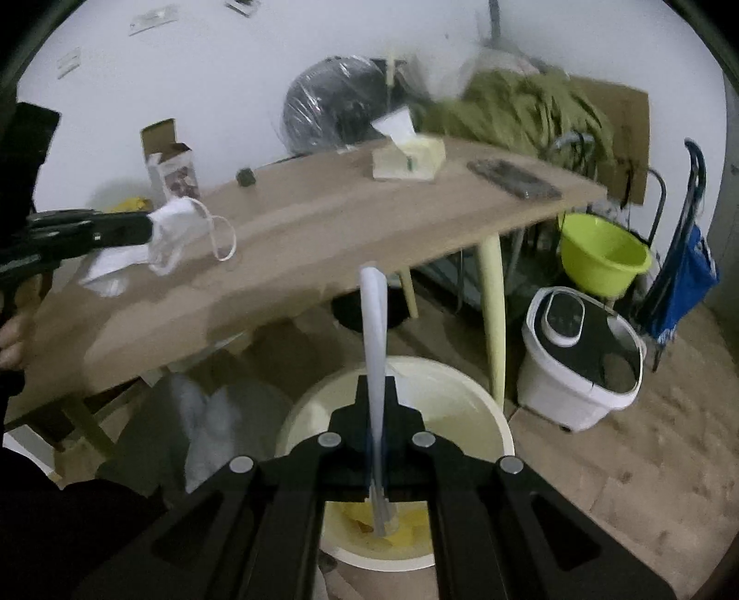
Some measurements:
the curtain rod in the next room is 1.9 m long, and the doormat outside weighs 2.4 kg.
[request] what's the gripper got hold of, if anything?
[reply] a long thin white strip
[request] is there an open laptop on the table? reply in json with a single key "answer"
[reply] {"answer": "no"}
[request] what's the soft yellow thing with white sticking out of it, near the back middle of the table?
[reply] it's a pack of tissues with one pulled partway out.
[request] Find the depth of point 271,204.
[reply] ~39.3 cm
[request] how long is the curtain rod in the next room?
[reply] the curtain rod is 1.9 m long.
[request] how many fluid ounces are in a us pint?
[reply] there are 16 us fluid ounces in a us pint.
